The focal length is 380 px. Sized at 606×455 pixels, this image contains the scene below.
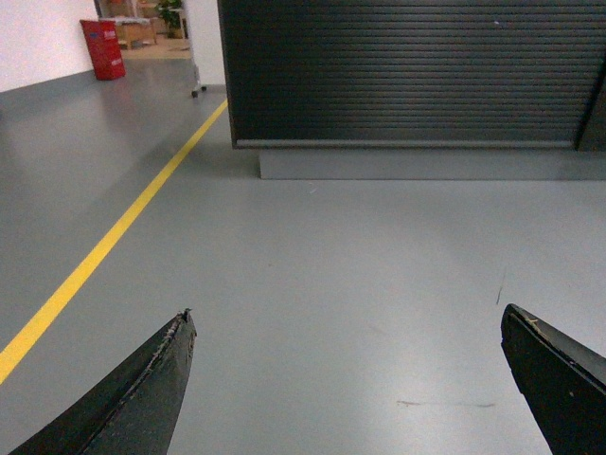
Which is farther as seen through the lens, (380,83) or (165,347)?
(380,83)

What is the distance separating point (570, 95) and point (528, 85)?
163mm

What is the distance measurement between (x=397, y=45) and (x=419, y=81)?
15.1 cm

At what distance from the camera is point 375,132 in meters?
1.43

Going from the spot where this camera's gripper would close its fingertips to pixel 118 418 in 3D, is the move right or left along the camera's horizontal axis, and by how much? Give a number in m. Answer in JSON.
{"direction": "left", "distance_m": 0.044}

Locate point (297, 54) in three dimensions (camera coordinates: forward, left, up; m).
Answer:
(1.308, 0.049, 0.625)

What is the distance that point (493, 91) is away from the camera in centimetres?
135.9

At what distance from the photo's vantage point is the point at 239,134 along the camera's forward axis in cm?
144.5

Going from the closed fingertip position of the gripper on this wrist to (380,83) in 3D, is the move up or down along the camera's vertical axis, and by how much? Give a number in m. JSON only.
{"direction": "up", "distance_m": 0.562}

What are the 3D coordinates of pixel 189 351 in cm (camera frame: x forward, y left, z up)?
(10.0, 3.2, -3.1)

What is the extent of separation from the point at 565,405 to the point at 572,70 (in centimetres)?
163.8

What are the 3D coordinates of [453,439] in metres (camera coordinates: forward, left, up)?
(0.656, -0.247, -0.359)

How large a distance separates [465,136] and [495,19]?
1.279ft

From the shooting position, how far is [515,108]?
4.555 ft

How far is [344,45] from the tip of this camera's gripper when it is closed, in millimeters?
1370

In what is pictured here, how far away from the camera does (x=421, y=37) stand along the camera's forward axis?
4.186 ft

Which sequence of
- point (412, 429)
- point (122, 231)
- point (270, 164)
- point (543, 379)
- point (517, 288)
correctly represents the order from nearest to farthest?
1. point (543, 379)
2. point (412, 429)
3. point (517, 288)
4. point (122, 231)
5. point (270, 164)

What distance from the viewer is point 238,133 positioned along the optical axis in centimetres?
144.0

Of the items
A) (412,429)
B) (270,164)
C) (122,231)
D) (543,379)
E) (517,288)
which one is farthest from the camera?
(270,164)

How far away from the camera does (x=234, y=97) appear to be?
4.524ft

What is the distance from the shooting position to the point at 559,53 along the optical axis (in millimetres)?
1298

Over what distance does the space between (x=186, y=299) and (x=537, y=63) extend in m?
1.39

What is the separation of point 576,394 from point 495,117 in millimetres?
1543

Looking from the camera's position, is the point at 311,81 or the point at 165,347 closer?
the point at 165,347

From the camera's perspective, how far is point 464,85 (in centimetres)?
135.0

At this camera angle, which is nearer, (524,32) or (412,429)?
(412,429)

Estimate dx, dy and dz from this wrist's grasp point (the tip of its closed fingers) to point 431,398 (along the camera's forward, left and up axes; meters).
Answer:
(0.625, -0.221, -0.294)
